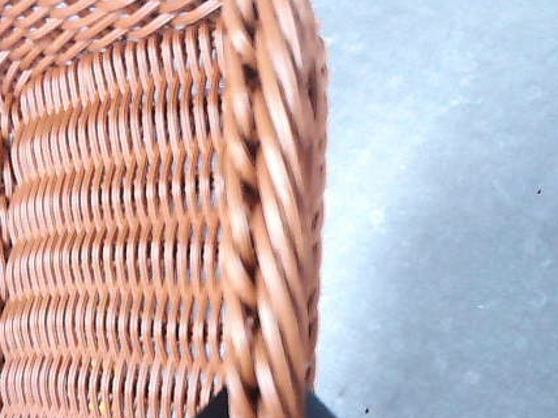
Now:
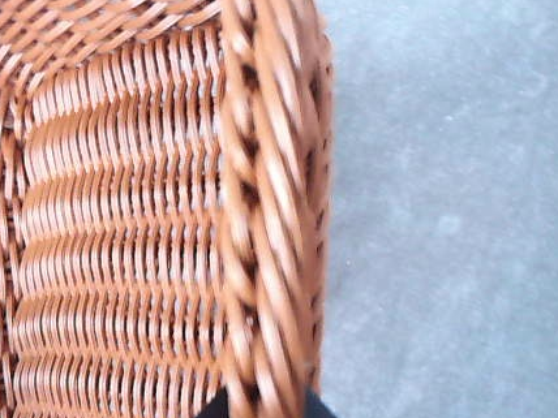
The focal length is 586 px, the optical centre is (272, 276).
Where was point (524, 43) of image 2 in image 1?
[535, 269]
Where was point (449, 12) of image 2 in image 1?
[489, 232]
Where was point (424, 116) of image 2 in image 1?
[464, 299]
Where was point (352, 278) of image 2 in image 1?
[401, 398]
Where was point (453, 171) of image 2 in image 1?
[478, 342]
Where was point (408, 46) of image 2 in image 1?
[459, 247]
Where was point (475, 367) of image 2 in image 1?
out of view
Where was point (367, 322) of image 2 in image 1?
out of view
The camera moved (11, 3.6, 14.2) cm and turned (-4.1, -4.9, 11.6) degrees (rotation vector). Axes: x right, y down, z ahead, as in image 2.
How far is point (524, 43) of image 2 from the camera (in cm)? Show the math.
In image 1: (535, 269)
Lens distortion: small
Corrected for the turn = (535, 269) rotated by (4.1, 4.9, -11.6) degrees = (588, 165)
Parallax in y = 165 - 43 = 122 px
Pixels from centre = 165 - 276 = -111 px
Depth = (focal length * move down - pixels from centre * move ahead) / parallax = (586 * 3.6 - (-111) * 14.2) / 122 = (2109.6 - (-1576.2)) / 122 = 3685.8 / 122 = 30.2 cm
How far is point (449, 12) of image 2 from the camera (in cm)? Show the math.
In image 1: (489, 232)
Lens distortion: small
Corrected for the turn = (489, 232) rotated by (4.1, 4.9, -11.6) degrees = (532, 137)
Parallax in y = 137 - 12 = 125 px
Pixels from centre = 137 - 276 = -139 px
Depth = (focal length * move down - pixels from centre * move ahead) / parallax = (586 * 3.6 - (-139) * 14.2) / 125 = (2109.6 - (-1973.8)) / 125 = 4083.4 / 125 = 32.7 cm
